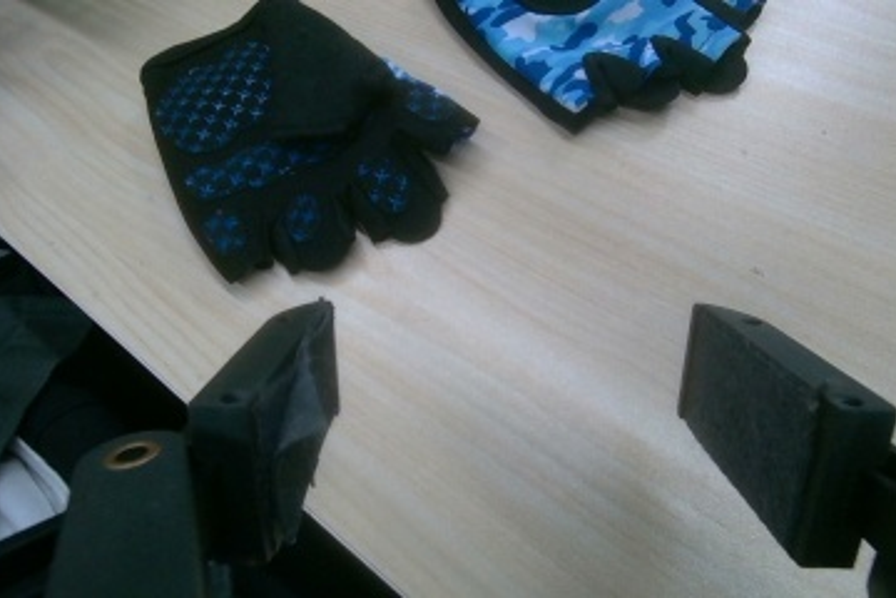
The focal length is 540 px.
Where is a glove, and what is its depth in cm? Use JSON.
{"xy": [297, 125], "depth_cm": 17.1}
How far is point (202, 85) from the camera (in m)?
0.192
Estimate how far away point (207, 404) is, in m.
0.063
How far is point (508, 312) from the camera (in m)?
0.146
